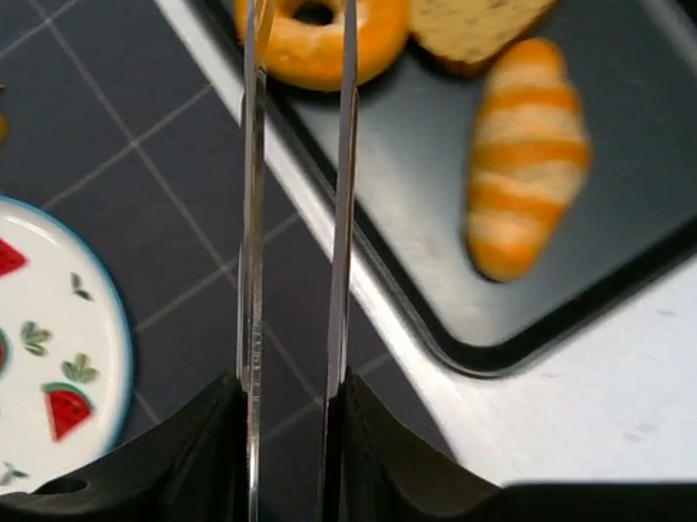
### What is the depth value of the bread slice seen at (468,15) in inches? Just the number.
12.0

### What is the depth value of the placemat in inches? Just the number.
13.6

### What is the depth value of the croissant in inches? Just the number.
11.4

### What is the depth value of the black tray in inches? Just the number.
12.5

